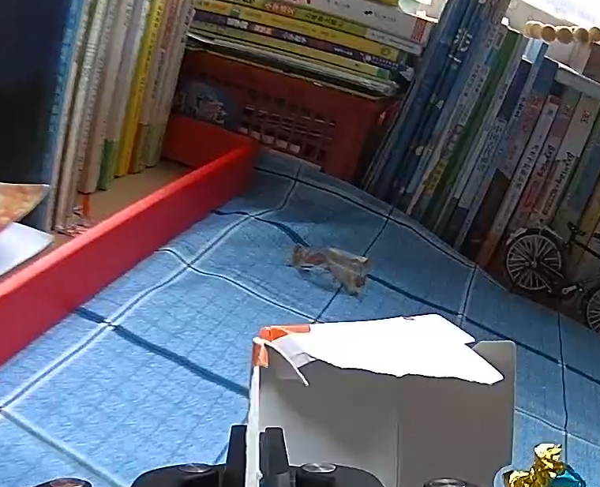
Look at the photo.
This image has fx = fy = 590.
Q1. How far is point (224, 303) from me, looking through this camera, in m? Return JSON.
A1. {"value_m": 0.417}

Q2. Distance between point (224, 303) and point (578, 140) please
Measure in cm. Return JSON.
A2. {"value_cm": 40.7}

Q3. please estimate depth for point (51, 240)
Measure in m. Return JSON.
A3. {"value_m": 0.338}

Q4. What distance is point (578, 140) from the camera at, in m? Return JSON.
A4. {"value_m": 0.565}

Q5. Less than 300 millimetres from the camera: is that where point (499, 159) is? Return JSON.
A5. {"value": false}

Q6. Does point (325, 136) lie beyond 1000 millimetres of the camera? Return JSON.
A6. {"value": false}

